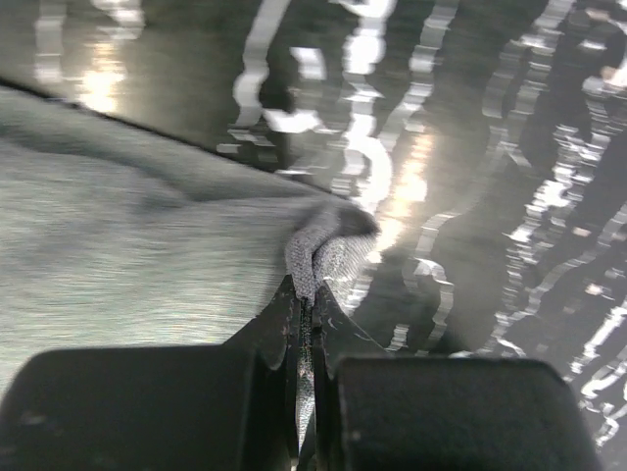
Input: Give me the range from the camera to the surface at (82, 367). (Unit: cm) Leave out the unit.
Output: 3.3
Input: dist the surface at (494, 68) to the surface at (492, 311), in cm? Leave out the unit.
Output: 12.8
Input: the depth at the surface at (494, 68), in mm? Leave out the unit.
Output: 147
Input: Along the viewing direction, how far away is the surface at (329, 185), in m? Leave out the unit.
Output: 0.155
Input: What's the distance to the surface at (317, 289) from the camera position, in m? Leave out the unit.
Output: 0.129
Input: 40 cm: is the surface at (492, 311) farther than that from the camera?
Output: no
